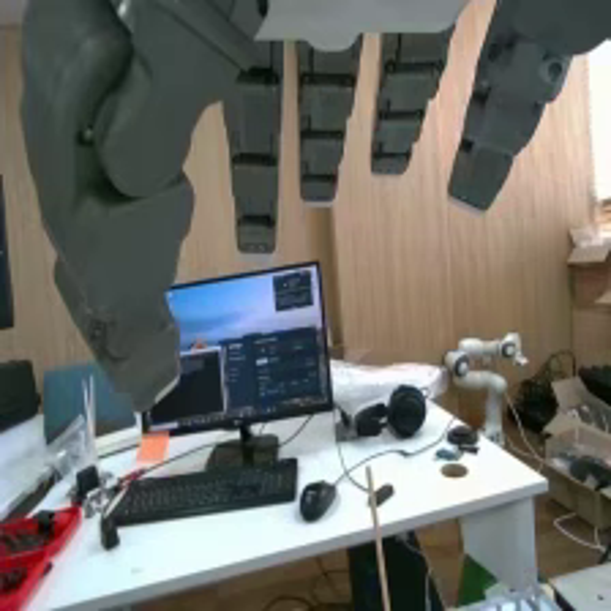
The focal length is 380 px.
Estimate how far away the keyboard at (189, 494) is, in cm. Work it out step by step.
Physical size ≈ 41.7 cm
Edges: (119, 504), (295, 480)
Apparent size = √((295 - 119)² + (504 - 480)²) = 178 px
Depth = focal length · physical size / apparent size = 380 · 41.7 / 178 = 89.0 cm
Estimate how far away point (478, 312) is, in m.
2.738
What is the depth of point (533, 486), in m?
0.742
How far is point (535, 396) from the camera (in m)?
2.715
